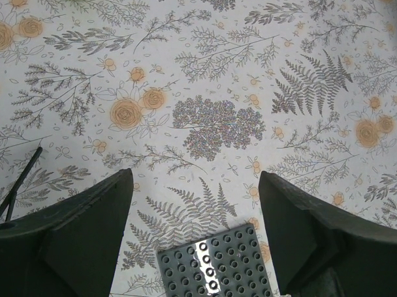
Input: Is the brush at (14, 189) located at the right of the gripper, in this picture?
Output: no
Input: How far back from the lens is the brush at (14, 189)? Round it. Tell me briefly.
Output: That's 29 cm.
